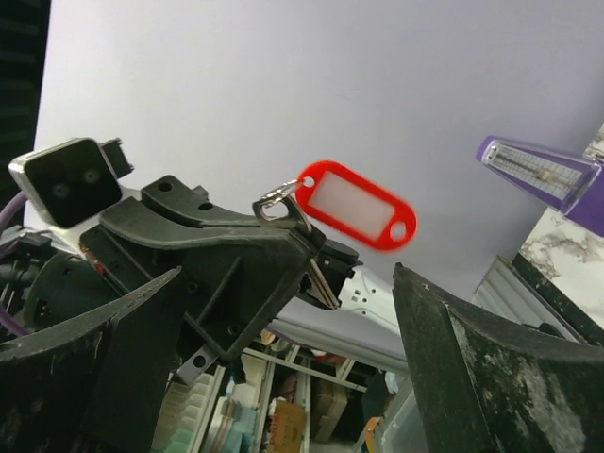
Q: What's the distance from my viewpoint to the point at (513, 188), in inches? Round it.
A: about 27 in
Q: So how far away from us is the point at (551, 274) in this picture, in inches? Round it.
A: about 23 in
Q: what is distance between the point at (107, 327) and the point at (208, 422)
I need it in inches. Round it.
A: about 94 in
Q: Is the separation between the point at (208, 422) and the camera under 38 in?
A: no
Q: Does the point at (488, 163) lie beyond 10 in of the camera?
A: yes
